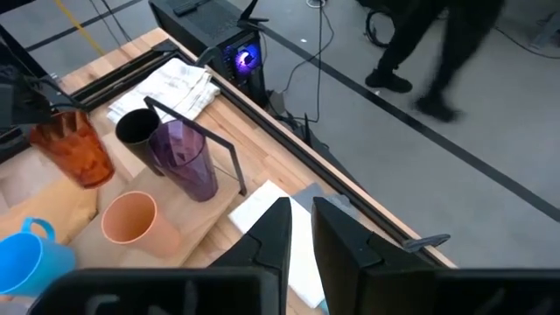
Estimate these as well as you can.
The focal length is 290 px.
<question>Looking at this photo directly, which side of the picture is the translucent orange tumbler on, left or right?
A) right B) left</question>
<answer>B</answer>
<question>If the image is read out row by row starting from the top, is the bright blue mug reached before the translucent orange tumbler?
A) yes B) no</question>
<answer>B</answer>
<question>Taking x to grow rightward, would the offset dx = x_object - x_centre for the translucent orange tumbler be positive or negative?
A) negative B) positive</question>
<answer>A</answer>
